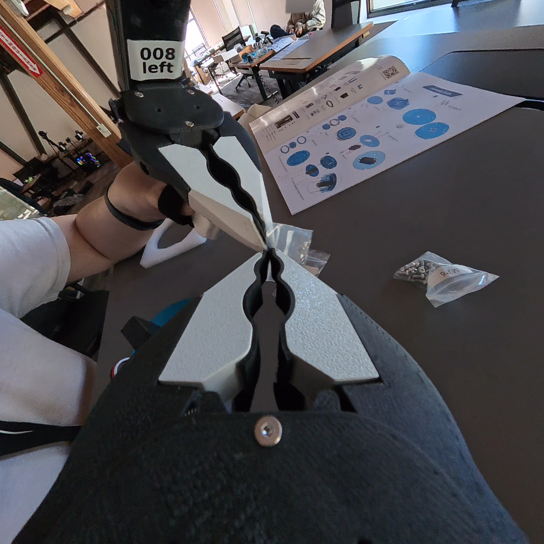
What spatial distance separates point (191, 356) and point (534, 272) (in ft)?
0.752

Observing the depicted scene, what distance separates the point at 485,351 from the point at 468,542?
153 millimetres

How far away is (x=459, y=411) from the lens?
0.136m

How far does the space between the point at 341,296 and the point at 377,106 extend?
41.8 centimetres

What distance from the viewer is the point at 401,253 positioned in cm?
21.0

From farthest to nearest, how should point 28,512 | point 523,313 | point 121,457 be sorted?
point 28,512 → point 523,313 → point 121,457

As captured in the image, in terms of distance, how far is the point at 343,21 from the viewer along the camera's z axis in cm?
241.2

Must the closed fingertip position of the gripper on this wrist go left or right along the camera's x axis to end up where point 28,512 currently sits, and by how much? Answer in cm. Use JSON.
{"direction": "left", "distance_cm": 19.6}

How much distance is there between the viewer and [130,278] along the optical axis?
37.4cm

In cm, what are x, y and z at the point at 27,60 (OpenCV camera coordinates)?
(-236.4, -205.1, 221.0)

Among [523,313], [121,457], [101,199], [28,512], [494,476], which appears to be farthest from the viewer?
[101,199]

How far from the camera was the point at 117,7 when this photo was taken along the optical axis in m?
0.128

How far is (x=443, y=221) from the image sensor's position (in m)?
0.212

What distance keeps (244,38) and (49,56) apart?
3750mm

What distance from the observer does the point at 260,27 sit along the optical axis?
491.7 cm

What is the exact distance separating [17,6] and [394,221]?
3.867 metres

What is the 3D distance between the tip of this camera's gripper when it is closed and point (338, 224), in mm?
139

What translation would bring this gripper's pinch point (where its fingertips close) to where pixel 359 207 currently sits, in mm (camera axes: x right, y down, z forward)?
(102, -61, 111)

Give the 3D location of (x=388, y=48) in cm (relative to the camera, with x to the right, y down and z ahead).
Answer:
(25.4, -48.6, 49.7)

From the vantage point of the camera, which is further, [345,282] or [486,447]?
[345,282]

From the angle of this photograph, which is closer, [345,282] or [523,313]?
[523,313]

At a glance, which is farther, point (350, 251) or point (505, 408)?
point (350, 251)

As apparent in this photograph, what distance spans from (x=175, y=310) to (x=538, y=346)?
0.310 m

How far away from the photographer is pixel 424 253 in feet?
0.659

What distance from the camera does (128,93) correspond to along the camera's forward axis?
165mm

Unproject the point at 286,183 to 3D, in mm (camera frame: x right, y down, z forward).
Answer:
(22, -137, 352)

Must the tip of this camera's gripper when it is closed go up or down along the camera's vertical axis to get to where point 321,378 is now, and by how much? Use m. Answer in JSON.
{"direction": "down", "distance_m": 0.044}
